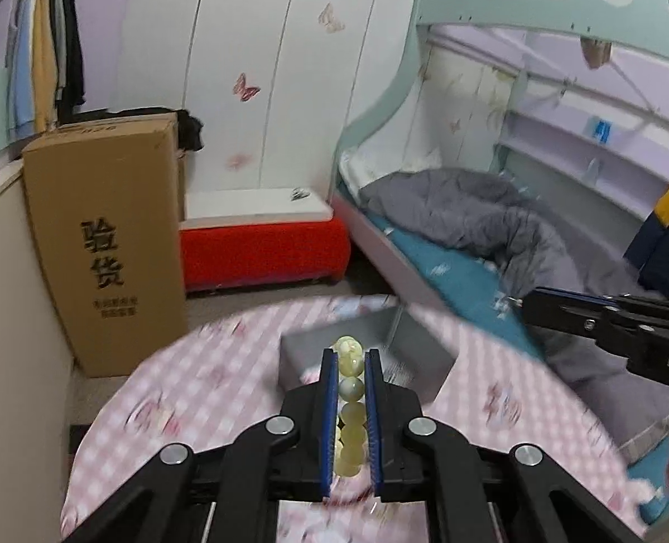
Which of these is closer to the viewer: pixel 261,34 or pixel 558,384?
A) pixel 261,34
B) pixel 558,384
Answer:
B) pixel 558,384
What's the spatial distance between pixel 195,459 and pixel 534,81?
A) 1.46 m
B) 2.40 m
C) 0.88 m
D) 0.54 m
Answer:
B) 2.40 m
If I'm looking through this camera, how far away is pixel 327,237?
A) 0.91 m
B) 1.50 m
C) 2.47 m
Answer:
B) 1.50 m
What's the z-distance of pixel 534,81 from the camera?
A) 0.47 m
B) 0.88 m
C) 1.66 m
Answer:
C) 1.66 m
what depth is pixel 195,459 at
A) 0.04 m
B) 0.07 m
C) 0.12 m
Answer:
B) 0.07 m
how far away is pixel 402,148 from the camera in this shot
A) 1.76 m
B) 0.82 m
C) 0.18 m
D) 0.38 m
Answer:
A) 1.76 m
